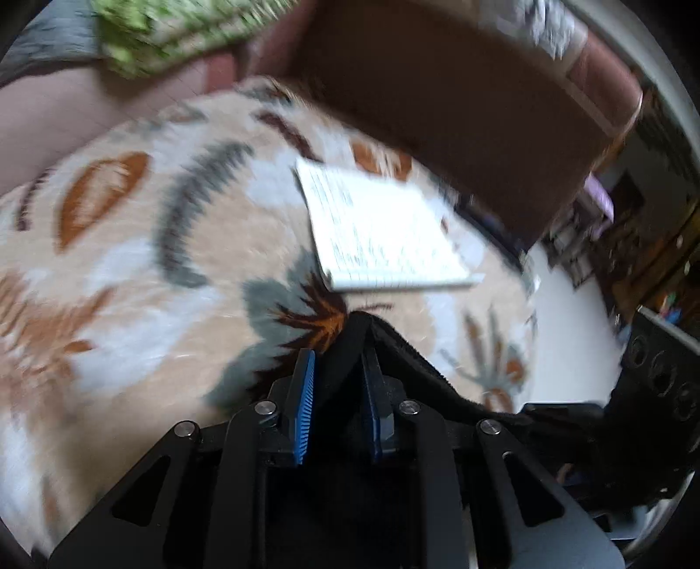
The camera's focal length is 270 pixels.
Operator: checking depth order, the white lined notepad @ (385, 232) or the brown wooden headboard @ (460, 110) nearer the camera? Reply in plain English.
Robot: Measured from the camera, the closer of the white lined notepad @ (385, 232) and the brown wooden headboard @ (460, 110) is the white lined notepad.
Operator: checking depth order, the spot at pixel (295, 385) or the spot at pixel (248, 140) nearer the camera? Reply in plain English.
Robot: Measured from the camera, the closer of the spot at pixel (295, 385) and the spot at pixel (248, 140) is the spot at pixel (295, 385).
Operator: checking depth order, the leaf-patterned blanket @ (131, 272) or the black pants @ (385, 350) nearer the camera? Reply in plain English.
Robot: Measured from the camera, the closer of the leaf-patterned blanket @ (131, 272) and the black pants @ (385, 350) is the black pants.
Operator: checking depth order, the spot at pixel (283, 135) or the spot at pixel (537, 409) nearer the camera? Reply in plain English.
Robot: Measured from the camera, the closer of the spot at pixel (283, 135) and the spot at pixel (537, 409) is the spot at pixel (537, 409).
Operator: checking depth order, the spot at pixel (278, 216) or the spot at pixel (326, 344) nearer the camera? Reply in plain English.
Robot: Measured from the camera, the closer of the spot at pixel (278, 216) and the spot at pixel (326, 344) is the spot at pixel (326, 344).
